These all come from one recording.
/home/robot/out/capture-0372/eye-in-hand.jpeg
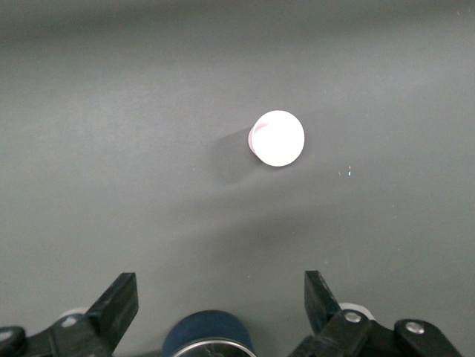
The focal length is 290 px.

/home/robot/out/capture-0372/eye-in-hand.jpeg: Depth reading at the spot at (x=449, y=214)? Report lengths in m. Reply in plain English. Its depth is about 0.553 meters.
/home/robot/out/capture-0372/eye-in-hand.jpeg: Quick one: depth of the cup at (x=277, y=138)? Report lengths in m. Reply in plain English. 0.405 meters.
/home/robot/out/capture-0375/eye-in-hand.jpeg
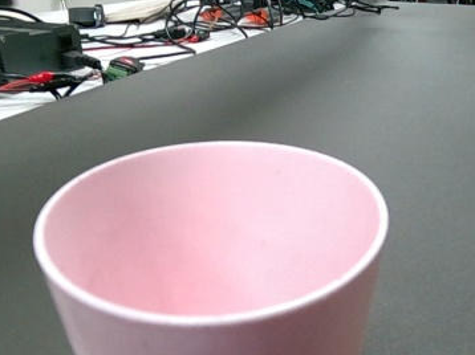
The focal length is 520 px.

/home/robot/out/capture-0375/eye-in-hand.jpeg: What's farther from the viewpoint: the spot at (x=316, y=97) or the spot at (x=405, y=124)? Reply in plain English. The spot at (x=316, y=97) is deeper.
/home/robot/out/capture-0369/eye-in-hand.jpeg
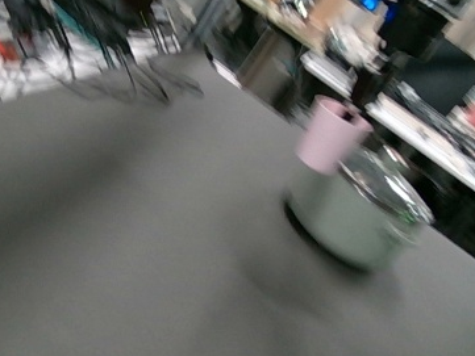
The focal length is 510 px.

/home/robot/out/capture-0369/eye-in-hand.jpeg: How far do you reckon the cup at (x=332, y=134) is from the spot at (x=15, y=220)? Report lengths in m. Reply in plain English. Straight line: 0.400 meters.
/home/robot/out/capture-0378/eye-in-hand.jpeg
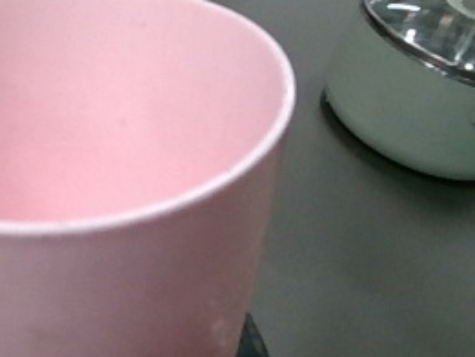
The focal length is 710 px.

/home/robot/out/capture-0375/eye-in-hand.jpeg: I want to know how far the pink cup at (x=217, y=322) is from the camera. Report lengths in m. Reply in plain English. Depth: 0.078 meters.
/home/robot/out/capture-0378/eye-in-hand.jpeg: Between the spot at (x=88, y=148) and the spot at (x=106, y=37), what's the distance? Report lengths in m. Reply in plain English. 0.024 meters
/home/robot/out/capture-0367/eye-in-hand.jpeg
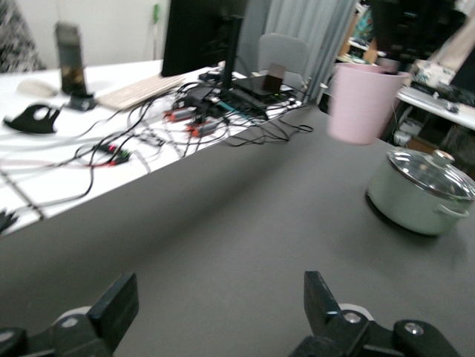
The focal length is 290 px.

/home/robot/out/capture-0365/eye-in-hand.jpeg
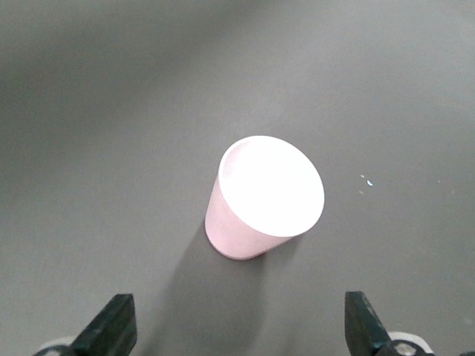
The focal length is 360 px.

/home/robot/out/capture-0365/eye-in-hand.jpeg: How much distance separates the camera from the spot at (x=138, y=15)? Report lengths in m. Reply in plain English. 0.398 meters from the camera.
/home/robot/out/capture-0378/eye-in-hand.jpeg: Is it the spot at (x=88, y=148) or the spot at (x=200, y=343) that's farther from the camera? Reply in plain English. The spot at (x=88, y=148) is further.
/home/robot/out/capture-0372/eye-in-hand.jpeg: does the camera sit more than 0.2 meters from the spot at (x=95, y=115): Yes
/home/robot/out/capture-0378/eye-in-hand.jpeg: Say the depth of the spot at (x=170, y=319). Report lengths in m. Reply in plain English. The spot at (x=170, y=319) sits about 0.091 meters away.
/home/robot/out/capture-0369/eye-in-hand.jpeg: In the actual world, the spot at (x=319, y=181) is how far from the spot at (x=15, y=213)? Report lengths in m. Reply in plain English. About 0.544 meters apart.
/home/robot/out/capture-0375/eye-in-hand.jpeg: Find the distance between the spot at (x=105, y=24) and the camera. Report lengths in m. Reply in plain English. I'd say 1.151 meters.
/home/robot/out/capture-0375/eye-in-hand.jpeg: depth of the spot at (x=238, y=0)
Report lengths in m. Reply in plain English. Roughly 1.280 meters from the viewpoint.
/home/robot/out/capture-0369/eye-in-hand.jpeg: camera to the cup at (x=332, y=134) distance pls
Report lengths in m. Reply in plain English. I'd estimate 0.665 meters.
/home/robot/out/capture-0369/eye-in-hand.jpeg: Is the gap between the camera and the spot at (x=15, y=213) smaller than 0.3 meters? No
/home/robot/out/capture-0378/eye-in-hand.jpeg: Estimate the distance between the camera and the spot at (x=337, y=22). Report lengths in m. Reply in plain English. 1.088 meters.
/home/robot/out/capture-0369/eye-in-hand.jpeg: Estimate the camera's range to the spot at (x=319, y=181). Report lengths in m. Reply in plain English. 0.933 meters, roughly.
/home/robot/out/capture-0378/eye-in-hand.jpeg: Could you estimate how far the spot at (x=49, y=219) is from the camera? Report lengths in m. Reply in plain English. Roughly 0.148 meters from the viewpoint.
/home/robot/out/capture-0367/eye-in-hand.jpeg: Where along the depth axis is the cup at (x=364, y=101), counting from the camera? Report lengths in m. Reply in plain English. I'd say 0.371 meters.
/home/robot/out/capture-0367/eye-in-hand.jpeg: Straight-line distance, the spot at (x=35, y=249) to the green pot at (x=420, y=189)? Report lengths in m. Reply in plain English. Roughly 0.820 meters.
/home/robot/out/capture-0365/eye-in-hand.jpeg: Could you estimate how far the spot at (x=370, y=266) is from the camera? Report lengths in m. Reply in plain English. Roughly 0.329 meters.
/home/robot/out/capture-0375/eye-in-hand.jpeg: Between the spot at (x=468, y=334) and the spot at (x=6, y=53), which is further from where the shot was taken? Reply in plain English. That's the spot at (x=6, y=53).
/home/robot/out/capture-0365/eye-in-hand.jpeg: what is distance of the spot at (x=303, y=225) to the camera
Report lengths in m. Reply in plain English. I'd say 0.232 meters.
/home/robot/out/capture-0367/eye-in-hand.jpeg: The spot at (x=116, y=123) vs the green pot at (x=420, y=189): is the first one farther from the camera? Yes
